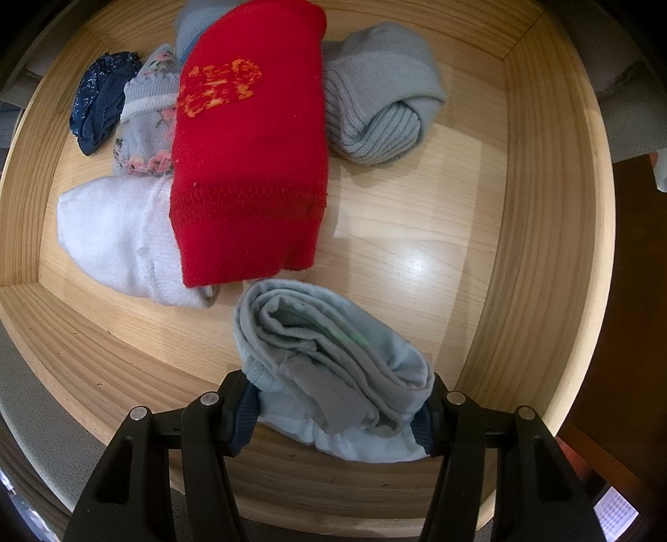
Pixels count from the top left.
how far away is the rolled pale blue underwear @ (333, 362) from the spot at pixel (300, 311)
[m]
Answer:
~0.020 meters
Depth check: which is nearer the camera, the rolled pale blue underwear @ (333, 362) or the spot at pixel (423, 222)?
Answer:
The rolled pale blue underwear @ (333, 362) is nearer the lens.
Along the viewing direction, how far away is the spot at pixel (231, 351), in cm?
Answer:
The spot at pixel (231, 351) sits about 13.1 centimeters away.
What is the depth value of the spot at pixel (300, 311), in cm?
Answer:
Roughly 8.2 centimeters.
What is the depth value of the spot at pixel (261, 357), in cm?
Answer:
About 7.7 centimeters.
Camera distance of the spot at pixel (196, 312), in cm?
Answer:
Close to 12.9 centimeters.
